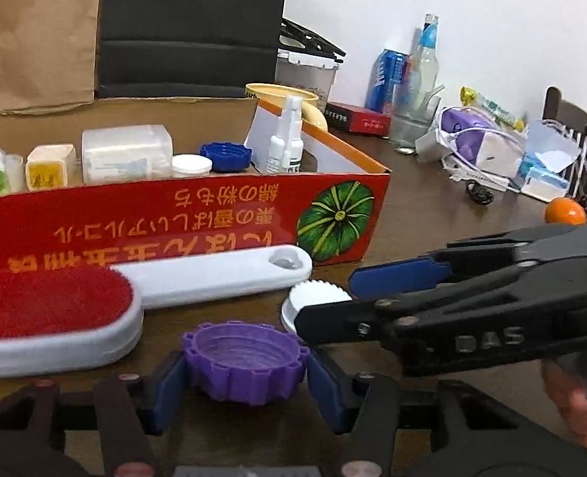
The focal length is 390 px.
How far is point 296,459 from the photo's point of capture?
0.470ft

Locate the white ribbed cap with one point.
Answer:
(310, 302)

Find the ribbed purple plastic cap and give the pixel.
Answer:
(246,364)

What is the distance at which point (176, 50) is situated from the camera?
1.581 feet

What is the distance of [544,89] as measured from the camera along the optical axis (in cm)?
90.1

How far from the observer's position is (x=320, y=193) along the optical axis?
23.4 cm

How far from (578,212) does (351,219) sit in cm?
40.1

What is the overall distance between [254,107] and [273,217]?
240 millimetres

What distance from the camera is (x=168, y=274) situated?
199 mm

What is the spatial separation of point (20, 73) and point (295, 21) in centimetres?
47.1

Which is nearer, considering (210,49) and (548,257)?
(548,257)

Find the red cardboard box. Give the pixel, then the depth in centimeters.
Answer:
(125, 233), 18.7 centimeters

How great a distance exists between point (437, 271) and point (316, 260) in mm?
89

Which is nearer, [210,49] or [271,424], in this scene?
[271,424]

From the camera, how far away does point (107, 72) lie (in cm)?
46.0

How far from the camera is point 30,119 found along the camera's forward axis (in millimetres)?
311

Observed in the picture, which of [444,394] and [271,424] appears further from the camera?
[271,424]

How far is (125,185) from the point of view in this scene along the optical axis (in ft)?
0.570

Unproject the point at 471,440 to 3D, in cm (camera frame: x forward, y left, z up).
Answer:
(6.5, -3.7, -3.9)

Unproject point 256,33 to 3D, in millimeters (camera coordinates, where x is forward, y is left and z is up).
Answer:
(508, 46, 299)
